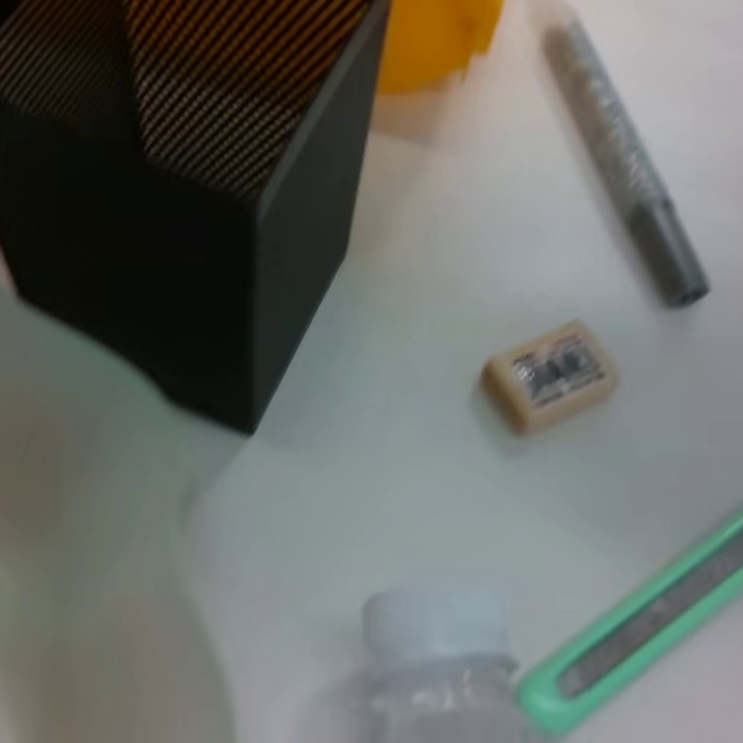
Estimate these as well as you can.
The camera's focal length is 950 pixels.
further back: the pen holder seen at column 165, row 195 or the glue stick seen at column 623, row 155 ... glue stick
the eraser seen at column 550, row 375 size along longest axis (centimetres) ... 4
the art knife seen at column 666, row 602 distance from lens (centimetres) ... 25
